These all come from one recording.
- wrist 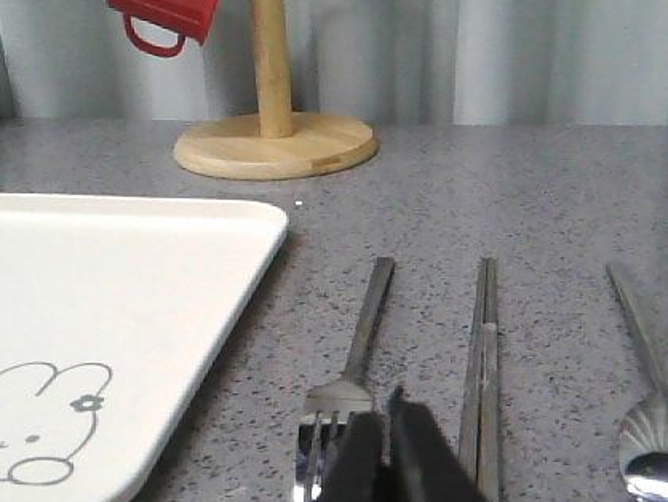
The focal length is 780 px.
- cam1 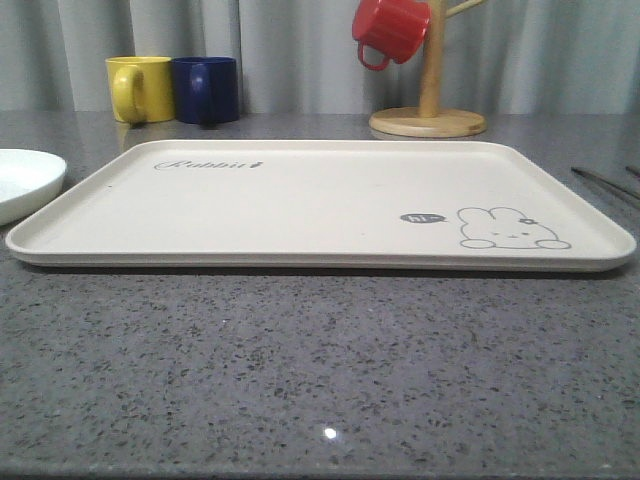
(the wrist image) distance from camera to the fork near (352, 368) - 311 mm.
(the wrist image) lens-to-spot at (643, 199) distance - 476 mm.
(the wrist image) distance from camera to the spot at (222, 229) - 446 mm.
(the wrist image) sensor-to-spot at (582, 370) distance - 305 mm.
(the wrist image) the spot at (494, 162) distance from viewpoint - 556 mm.
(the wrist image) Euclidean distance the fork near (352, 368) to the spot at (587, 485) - 102 mm.
